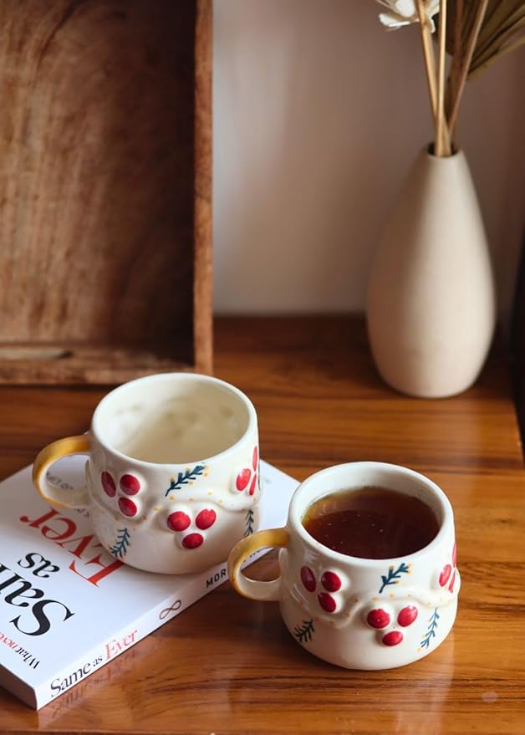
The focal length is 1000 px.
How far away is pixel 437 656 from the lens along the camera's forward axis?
0.59 m

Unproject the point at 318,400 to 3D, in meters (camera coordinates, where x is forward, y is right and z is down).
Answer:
(0.82, 0.05, 0.03)

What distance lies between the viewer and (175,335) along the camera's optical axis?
87cm

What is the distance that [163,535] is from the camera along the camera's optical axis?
597mm

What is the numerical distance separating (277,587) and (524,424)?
338 millimetres

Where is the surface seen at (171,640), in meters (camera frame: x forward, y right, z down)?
(0.60, -0.05, 0.16)

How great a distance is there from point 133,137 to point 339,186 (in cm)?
20

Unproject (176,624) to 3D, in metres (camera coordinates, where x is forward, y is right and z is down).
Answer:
(0.61, -0.05, 0.16)

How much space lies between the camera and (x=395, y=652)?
0.56m

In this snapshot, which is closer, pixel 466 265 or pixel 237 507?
pixel 237 507

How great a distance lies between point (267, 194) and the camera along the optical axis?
0.89 meters

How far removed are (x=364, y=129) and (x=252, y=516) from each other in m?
0.39

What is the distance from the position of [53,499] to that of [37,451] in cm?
12

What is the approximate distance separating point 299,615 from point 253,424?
4.7 inches

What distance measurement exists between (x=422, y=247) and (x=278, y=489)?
213 millimetres

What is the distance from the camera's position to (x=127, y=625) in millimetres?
585

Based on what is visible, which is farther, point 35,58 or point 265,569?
point 35,58

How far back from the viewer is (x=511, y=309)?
3.05 ft

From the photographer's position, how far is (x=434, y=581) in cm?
54

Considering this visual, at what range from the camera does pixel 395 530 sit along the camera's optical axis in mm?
577

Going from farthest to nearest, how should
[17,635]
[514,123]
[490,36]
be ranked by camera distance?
1. [514,123]
2. [490,36]
3. [17,635]

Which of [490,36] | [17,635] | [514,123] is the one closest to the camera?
[17,635]
